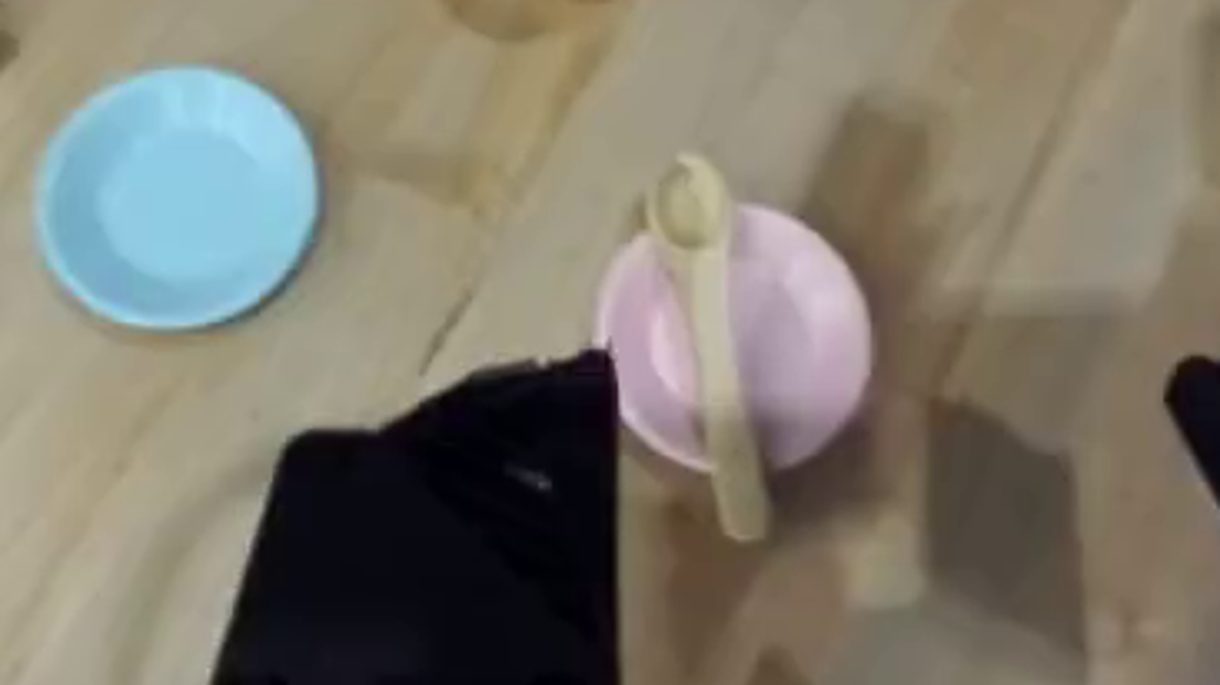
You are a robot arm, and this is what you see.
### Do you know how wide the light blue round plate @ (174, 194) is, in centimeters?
8.1

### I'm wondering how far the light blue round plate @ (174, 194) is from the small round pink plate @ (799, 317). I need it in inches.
7.3

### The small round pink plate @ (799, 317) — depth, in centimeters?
35.2

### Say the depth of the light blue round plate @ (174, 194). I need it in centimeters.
35.4

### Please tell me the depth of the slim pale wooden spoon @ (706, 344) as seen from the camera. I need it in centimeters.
34.3

